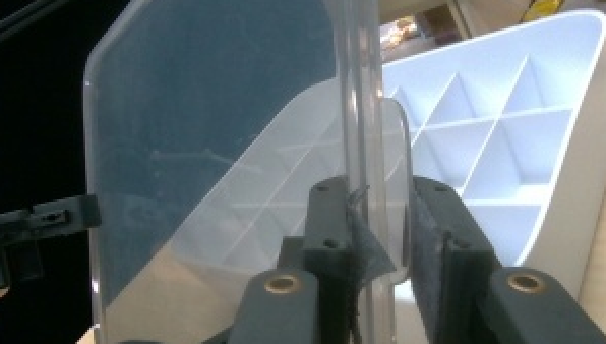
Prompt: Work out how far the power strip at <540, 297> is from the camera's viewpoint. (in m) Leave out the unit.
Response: not visible

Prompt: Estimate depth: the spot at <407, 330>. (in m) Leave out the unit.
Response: 0.236

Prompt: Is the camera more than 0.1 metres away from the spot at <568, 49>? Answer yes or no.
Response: yes

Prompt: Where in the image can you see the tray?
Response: <517, 123>

